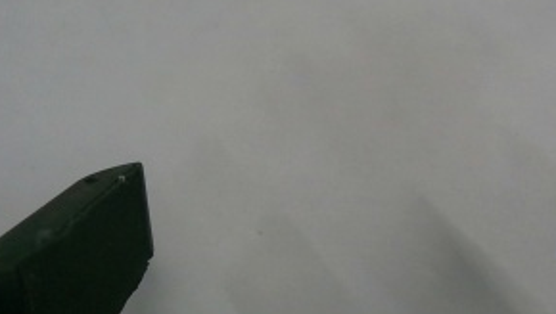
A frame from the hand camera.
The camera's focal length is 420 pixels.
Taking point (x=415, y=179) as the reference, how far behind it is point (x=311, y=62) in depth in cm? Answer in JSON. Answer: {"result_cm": 2.1}
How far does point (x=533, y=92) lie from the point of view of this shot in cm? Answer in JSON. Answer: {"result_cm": 14.0}
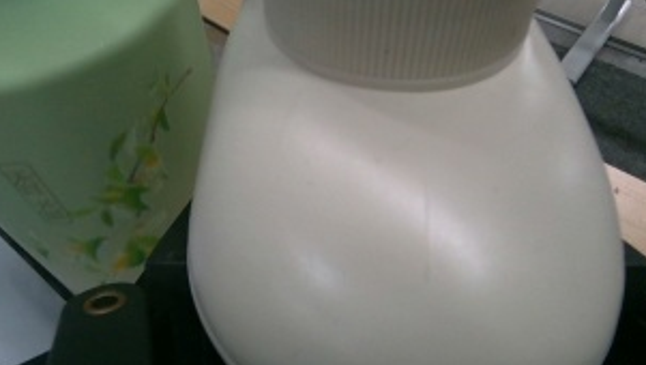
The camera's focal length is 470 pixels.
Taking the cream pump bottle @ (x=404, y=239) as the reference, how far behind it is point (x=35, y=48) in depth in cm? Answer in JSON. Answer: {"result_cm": 3.9}
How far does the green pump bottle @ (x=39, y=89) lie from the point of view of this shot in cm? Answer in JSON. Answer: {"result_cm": 9.1}
